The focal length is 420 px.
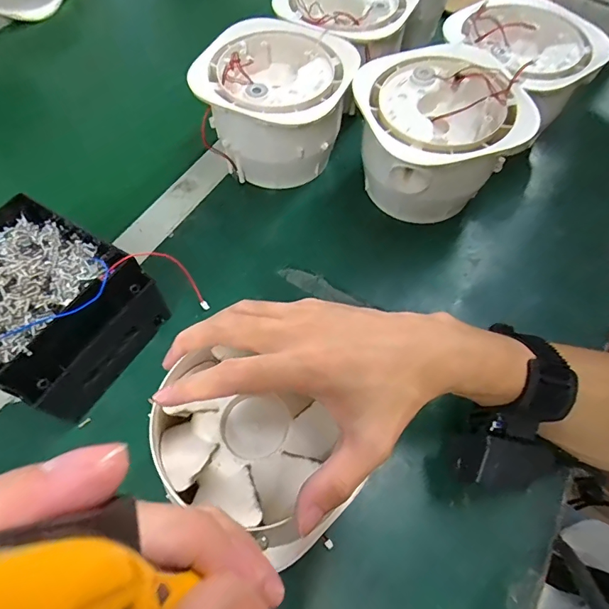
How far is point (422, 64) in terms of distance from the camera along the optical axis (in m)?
0.399

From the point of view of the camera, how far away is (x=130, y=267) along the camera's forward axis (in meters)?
0.318

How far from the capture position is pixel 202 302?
0.371 m

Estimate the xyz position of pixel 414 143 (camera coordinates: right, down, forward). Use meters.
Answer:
(0.091, -0.134, 0.352)

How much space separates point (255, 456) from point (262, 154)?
283 mm

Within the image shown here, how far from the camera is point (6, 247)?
321 millimetres

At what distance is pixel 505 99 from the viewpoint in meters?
0.372

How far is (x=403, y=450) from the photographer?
0.312m

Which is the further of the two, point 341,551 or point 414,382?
point 341,551

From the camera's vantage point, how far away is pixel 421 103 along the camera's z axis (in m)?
0.389

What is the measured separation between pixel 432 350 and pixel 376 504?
0.437 ft

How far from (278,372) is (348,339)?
0.137ft

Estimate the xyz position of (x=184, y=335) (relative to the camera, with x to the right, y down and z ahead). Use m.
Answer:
(-0.069, 0.018, 0.243)

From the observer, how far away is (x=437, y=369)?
0.233m

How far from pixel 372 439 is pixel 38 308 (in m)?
0.248

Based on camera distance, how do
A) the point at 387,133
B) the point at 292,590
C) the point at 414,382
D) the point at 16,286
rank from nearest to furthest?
the point at 414,382 → the point at 292,590 → the point at 16,286 → the point at 387,133

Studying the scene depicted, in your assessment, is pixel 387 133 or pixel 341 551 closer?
pixel 341 551

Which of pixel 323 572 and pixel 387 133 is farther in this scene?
pixel 387 133

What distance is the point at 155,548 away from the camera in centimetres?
9.3

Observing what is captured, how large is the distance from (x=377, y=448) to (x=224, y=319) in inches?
4.22

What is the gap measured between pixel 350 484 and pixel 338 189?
1.055ft

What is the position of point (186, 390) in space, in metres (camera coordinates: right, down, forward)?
(-0.060, 0.043, 0.214)

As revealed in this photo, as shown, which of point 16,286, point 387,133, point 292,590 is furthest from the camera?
point 387,133
